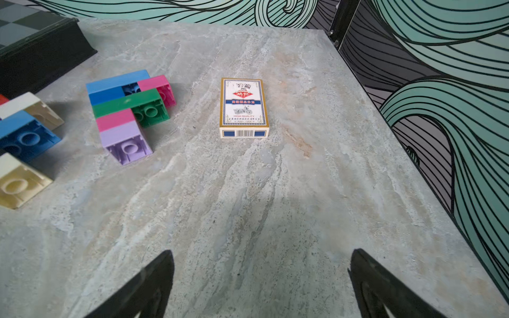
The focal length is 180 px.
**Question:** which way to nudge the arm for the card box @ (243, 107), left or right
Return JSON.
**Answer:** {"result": "left"}

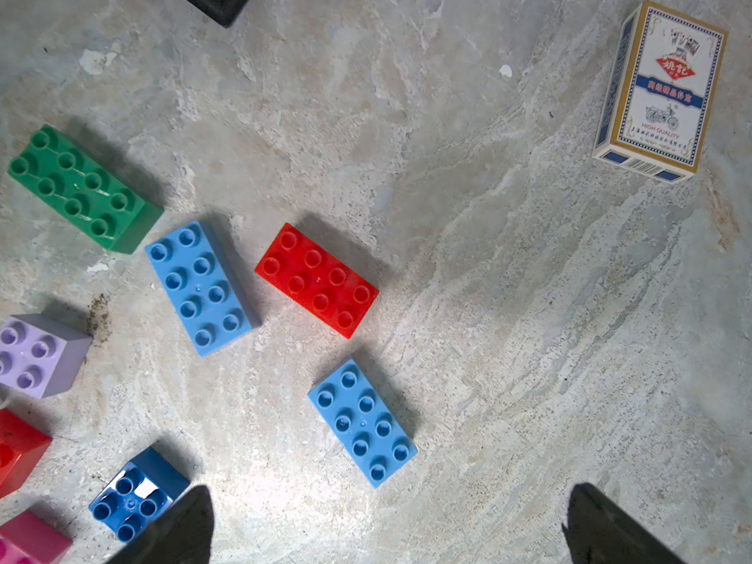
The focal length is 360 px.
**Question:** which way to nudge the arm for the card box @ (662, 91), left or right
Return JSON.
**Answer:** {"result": "right"}

